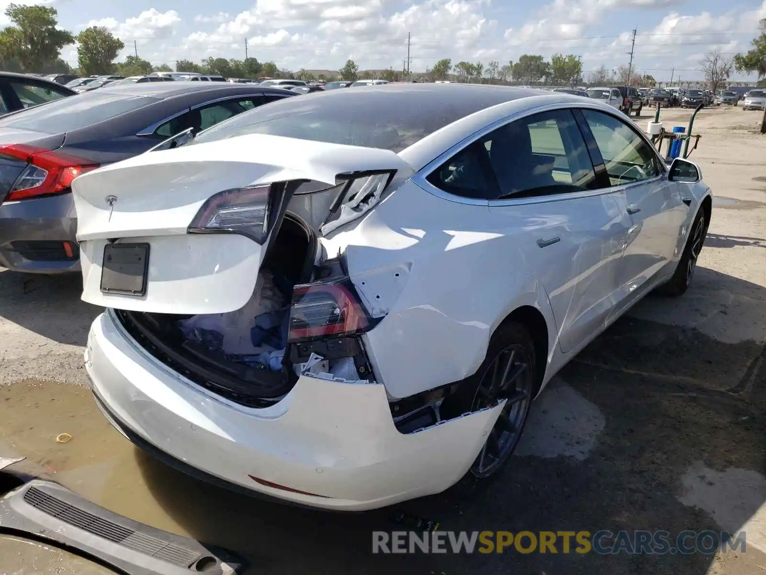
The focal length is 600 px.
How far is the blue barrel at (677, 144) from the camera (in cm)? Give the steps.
Edges: (679, 126), (672, 159)
True span: about 39.3 cm
Span in the image = sqrt((679 - 672)^2 + (159 - 126)^2) = 34 px
Distance from the camera = focal length * true span / span in the image = 600 * 39.3 / 34 = 693.5 cm
